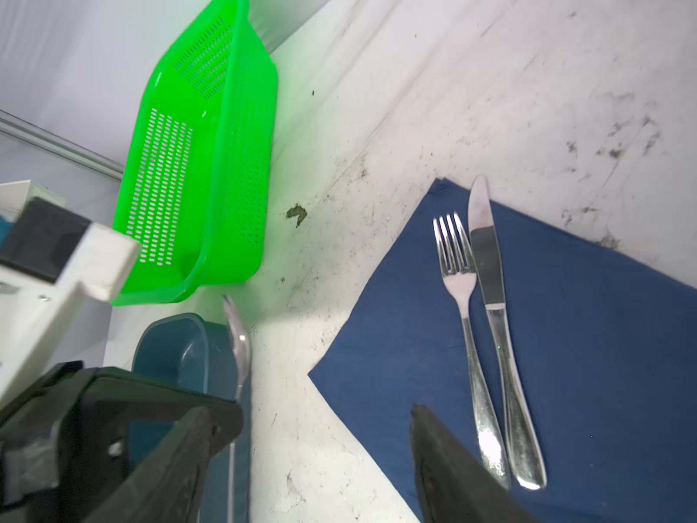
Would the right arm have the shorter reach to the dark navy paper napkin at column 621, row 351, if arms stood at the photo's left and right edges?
Yes.
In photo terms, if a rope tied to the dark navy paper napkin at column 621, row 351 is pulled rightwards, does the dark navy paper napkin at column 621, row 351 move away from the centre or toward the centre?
Away from the centre.
